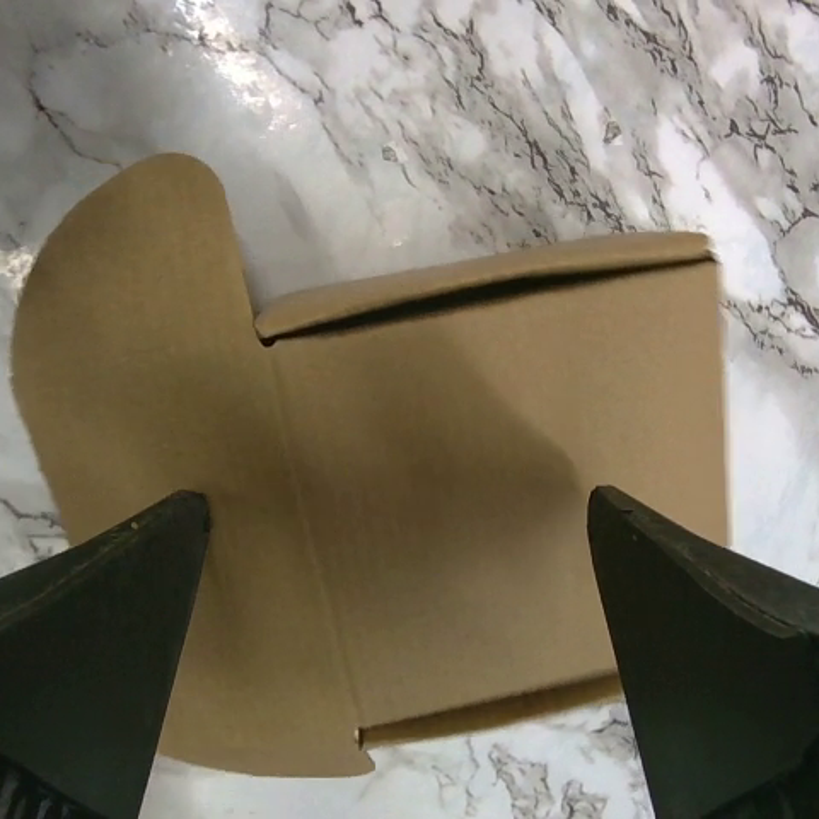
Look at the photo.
The paper box at 500,461 is at a depth of 15.5 cm.
From the hand's current position, the paper box at 500,461 is to the right.
